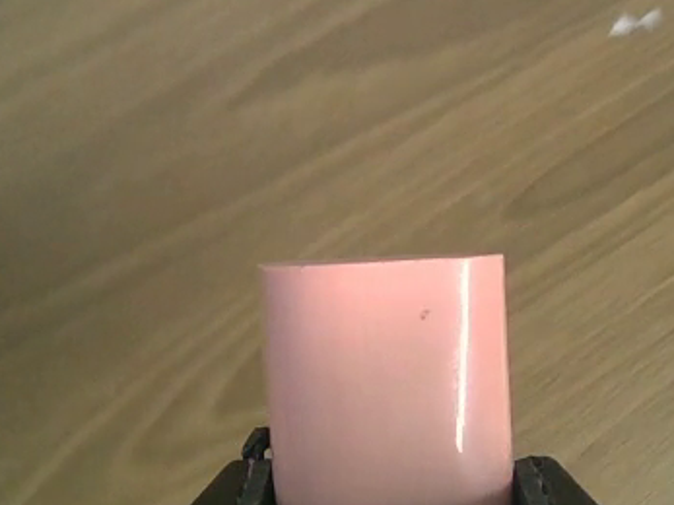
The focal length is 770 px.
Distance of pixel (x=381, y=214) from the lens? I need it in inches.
The camera is 8.6in from pixel (x=381, y=214).
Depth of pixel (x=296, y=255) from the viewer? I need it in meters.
Around 0.216m.
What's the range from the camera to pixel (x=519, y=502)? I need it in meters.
I'd say 0.084m.
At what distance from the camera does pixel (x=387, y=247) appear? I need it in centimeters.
Roughly 21.7cm from the viewpoint.
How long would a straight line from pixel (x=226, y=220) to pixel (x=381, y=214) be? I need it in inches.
About 1.7in apart.
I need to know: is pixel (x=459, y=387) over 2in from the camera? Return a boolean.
True
